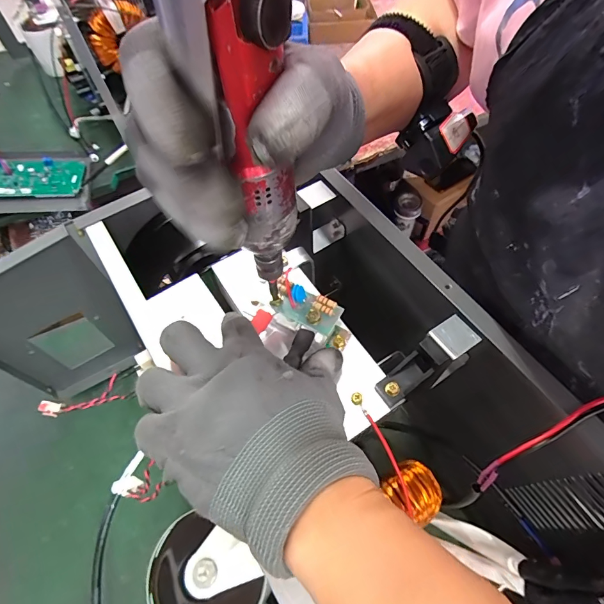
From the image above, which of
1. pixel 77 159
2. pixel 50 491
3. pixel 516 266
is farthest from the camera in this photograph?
pixel 77 159

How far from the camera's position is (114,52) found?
27.46 inches

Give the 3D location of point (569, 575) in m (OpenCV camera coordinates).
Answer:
(0.182, 0.187, 0.258)

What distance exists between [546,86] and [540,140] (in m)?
0.023

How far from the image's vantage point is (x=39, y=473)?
428 mm

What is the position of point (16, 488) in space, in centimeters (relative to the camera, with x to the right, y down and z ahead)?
(-31.5, 20.6, 41.7)

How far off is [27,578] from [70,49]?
748 mm

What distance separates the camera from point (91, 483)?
43.5 cm

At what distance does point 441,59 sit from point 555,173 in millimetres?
138

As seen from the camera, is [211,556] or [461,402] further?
[461,402]

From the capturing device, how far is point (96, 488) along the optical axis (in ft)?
1.423

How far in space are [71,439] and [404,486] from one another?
1.286 ft

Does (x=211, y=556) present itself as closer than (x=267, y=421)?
No

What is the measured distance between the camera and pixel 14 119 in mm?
809

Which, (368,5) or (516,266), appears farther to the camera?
(368,5)

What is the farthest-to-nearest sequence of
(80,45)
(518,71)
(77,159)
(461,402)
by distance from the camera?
1. (77,159)
2. (80,45)
3. (461,402)
4. (518,71)

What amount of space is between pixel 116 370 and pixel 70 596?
238mm

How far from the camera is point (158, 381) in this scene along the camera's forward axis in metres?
0.216

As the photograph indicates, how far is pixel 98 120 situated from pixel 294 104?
82.7 centimetres

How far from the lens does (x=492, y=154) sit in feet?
0.679

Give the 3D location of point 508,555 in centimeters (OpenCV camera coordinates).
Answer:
(16.2, 19.8, 29.6)

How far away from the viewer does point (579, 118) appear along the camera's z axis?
0.159 m

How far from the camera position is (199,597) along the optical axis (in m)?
0.238
